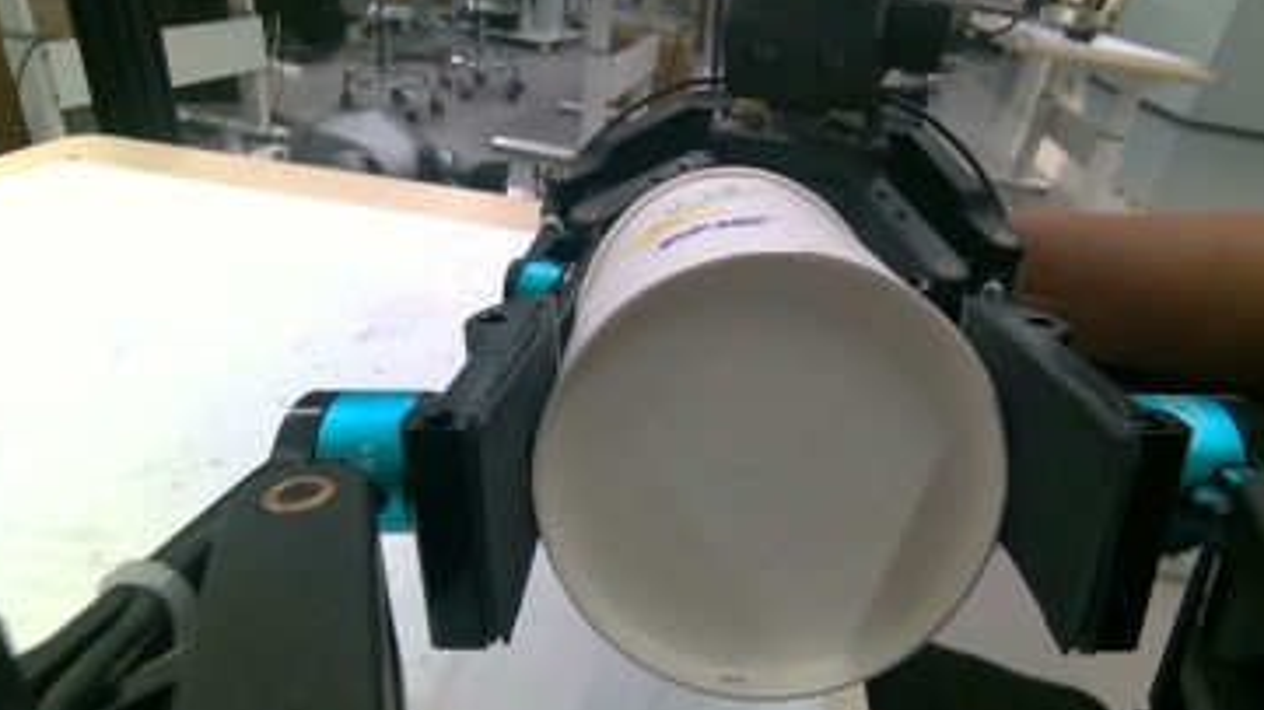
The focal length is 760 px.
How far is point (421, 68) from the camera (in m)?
3.66
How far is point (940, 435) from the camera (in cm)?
8.2
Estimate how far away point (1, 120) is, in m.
2.09
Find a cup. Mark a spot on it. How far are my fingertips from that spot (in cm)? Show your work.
Where the fingertips would meet: pixel (754, 395), depth ≈ 11.4 cm
Cup: pixel (772, 470), depth ≈ 8.3 cm
Forward = object depth - fingertip depth = 8.3 - 11.4 = -3.1 cm
Right of the fingertips ≈ -0.1 cm
Down from the fingertips ≈ 0.6 cm
Total distance = √(forward² + right² + down²) = √((-3.1)² + (-0.1)² + 0.6²) = 3.2 cm
